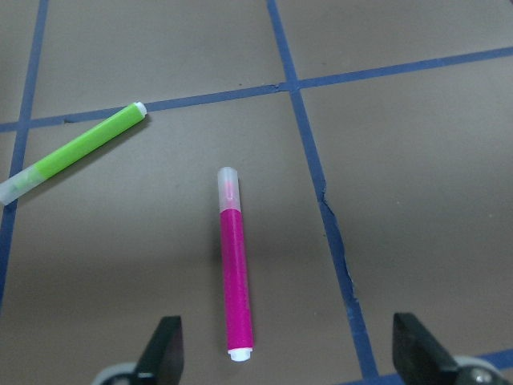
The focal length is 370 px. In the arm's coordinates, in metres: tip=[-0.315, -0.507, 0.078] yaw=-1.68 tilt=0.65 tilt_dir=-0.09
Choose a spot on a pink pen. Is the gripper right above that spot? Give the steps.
Pink pen: pixel (239, 329)
Spot straight below the gripper: (280, 353)
Error right in the picture: about -0.026 m
Error up in the picture: about 0.013 m
Picture right, in the arm's axes = (cos(yaw), sin(yaw)) = (cos(-1.68), sin(-1.68)) = (-0.109, -0.994)
Picture up, in the arm's axes = (-sin(yaw), cos(yaw)) = (0.994, -0.109)
Move = error right * picture right + error up * picture up = -0.026 * (-0.109, -0.994) + 0.013 * (0.994, -0.109) = (0.016, 0.024) m
New position = tip + move = (-0.315, -0.507) + (0.016, 0.024) = (-0.299, -0.483) m
Length of the move = sqrt(0.016^2 + 0.024^2) = 0.029 m
Lined up (within 0.02 m)? 0.029 >= 0.02, so no
